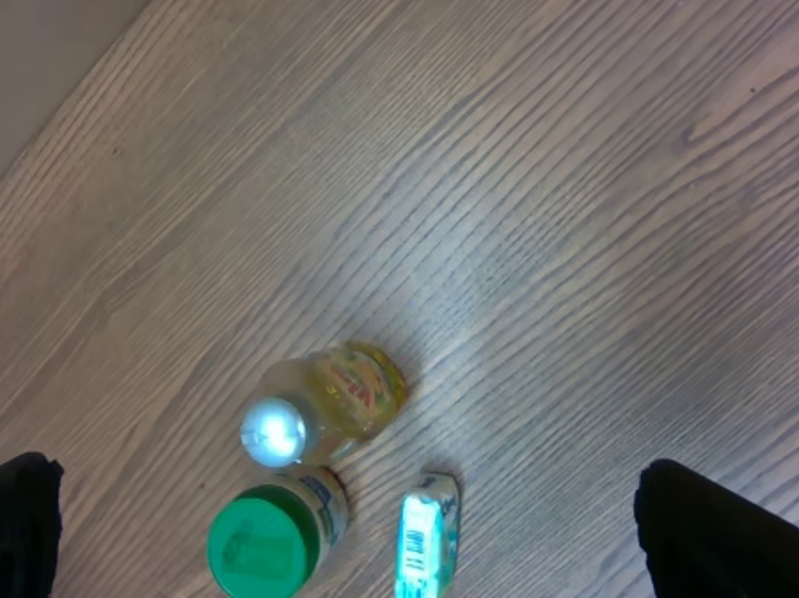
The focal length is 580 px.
Tell me how much farther the gripper must advance to line up with the green packet at <428, 519>. No need to be exact. Answer: approximately 0.18 m
How far apart sideways are the gripper tips and the green packet at <428, 519>, and in what direction? No need to be exact. Answer: 0.04 m right
